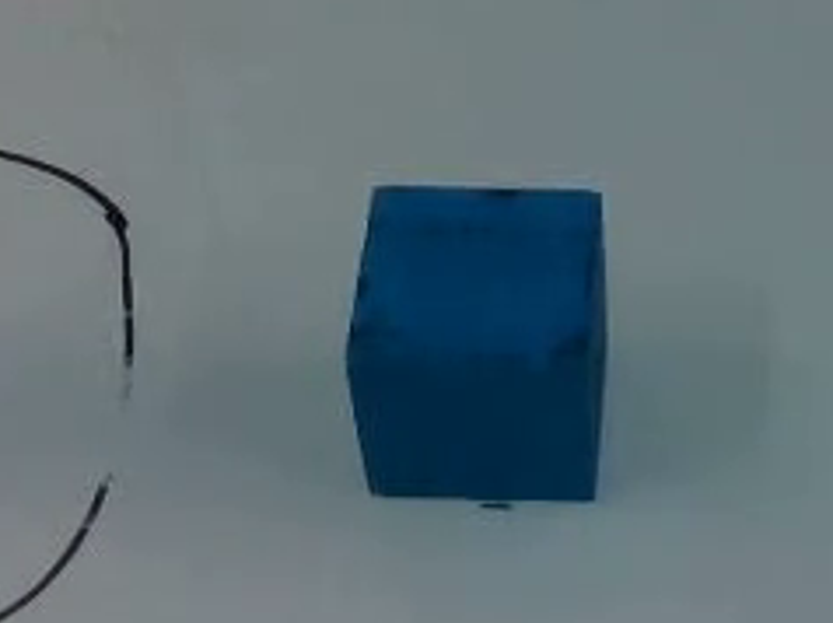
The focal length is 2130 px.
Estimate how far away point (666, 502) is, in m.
0.47
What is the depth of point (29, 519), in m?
0.47
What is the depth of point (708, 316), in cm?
50.0
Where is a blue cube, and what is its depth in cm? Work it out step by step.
Pixel: (474, 341)
Endpoints: (472, 498), (480, 190)
Apparent span = √((480 − 472)² + (498 − 190)²) = 308 px
Real span ≈ 6.7 cm
Depth = focal length × real span / apparent span = 2130 × 6.7 / 308 = 46.3 cm
